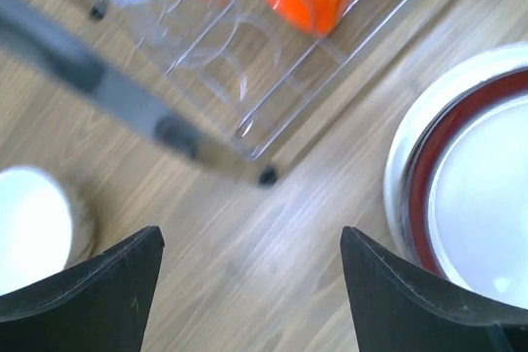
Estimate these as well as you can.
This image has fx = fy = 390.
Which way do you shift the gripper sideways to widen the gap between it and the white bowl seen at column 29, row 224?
right
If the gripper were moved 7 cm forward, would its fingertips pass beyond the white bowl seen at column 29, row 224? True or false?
false
